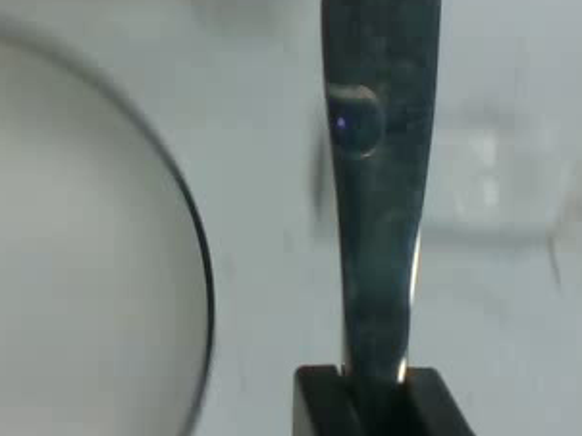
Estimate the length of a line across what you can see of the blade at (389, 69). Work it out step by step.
Real size ≈ 1.6 cm
Endpoints: (324, 67), (436, 71)
Size in the image = √((436 − 324)² + (71 − 67)²) = 112 px
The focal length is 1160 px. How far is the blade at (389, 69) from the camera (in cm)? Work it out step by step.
Distance = focal length × real size / size in the image = 1160 × 1.6 / 112 = 16.6 cm
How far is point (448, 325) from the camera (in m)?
0.382
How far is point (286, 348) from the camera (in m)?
0.381
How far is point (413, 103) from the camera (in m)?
0.165
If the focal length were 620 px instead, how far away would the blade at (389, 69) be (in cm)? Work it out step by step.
Distance = focal length × real size / size in the image = 620 × 1.6 / 112 = 8.9 cm
